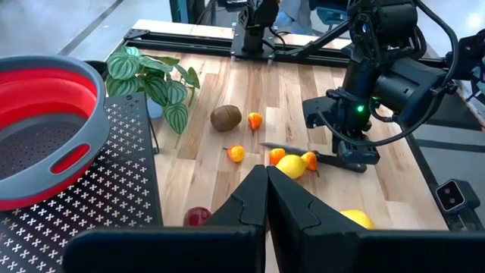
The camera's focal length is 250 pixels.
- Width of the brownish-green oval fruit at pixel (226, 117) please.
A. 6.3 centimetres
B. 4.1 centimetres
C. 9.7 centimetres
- A
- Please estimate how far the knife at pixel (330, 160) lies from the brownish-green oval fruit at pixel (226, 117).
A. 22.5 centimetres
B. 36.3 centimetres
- A
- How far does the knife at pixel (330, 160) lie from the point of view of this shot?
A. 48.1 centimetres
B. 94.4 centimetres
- A
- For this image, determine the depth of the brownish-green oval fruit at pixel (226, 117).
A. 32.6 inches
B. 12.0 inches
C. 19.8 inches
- C
